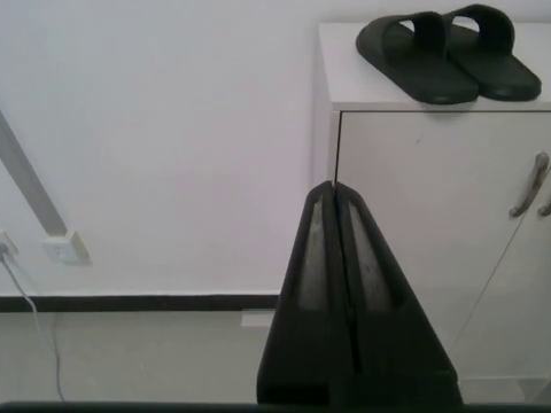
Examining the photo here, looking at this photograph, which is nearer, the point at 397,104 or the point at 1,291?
the point at 397,104

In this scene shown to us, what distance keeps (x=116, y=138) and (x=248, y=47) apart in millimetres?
316

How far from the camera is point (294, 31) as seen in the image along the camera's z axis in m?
0.624

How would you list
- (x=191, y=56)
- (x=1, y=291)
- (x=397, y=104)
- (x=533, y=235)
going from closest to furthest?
(x=397, y=104) < (x=533, y=235) < (x=191, y=56) < (x=1, y=291)

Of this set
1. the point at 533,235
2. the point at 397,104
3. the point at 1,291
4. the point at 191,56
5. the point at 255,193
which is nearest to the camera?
the point at 397,104

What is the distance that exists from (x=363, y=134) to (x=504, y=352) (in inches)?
25.12

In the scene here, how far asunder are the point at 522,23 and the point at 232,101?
1.702 ft

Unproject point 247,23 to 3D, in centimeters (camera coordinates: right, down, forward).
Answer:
(-4.6, -30.1, 61.8)

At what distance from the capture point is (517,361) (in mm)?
766

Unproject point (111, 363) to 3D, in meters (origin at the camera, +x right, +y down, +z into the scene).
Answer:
(-0.431, 0.414, 1.002)

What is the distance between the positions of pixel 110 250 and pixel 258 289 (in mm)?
392

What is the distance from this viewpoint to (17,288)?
3.412 feet

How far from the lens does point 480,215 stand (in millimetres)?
478

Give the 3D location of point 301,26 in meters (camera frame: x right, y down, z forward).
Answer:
(0.043, -0.299, 0.620)

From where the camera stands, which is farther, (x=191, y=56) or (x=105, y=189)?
(x=105, y=189)

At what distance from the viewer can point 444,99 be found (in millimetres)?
360

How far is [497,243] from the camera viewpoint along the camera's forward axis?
1.687 ft

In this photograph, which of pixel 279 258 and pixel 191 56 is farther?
pixel 279 258

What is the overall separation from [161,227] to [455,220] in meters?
0.655

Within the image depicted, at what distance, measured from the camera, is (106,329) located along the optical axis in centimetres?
106.2

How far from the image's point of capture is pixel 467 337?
0.698 metres

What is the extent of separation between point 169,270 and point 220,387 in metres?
0.328

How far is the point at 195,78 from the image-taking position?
67.3 centimetres
